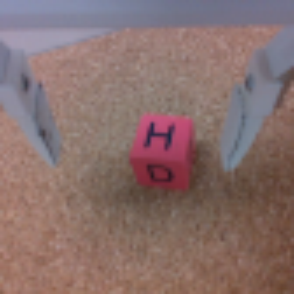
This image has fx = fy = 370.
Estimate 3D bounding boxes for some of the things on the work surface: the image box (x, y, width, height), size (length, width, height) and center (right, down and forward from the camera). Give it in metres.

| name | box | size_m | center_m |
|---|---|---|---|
| pink letter cube | [130, 116, 66, 73] | [0.036, 0.035, 0.035] | [0.012, 0.005, 0.244] |

